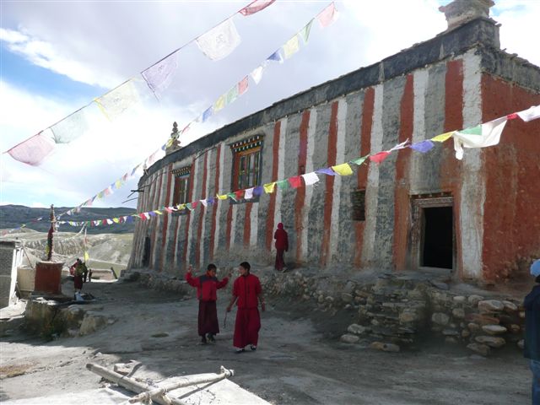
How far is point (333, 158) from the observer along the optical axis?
31.0 feet

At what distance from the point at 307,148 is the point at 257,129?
2265 millimetres

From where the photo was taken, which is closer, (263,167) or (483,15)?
(483,15)

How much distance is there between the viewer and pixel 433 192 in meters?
7.44

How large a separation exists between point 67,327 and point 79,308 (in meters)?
0.50

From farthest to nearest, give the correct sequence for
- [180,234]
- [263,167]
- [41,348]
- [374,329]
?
1. [180,234]
2. [263,167]
3. [41,348]
4. [374,329]

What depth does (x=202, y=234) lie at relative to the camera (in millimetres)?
13703

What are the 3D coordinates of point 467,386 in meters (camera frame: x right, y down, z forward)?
(2.04, 1.90, 4.52)

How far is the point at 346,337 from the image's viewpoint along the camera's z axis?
685cm

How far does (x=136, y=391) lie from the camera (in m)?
3.90

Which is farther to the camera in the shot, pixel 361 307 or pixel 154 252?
pixel 154 252

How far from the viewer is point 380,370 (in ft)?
17.0

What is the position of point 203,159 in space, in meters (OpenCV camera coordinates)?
(-2.19, -1.44, 14.48)

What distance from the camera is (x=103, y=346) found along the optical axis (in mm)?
7434

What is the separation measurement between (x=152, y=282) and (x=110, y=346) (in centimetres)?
835

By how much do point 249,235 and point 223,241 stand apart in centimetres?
134

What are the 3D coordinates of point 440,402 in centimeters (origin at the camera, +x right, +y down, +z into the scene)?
(155, 182, 398)

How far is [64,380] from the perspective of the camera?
5.49 metres

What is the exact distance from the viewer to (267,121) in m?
11.6

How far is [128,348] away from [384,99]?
6.40 m

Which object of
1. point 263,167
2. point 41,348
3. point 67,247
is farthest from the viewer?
point 67,247

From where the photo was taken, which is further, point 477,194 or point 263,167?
point 263,167

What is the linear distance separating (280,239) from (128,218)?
772 cm
